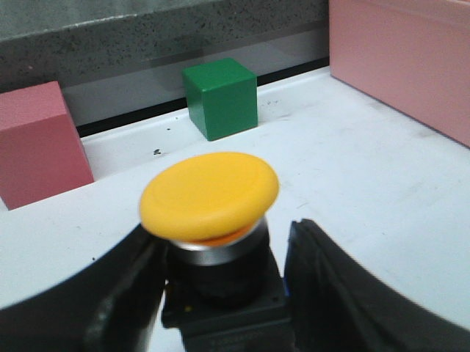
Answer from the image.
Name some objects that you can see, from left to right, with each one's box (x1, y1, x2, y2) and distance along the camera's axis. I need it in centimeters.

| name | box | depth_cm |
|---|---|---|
| pink box | [0, 81, 93, 210] | 24.4 |
| green cube | [183, 58, 258, 141] | 28.6 |
| pink box | [330, 0, 470, 146] | 28.0 |

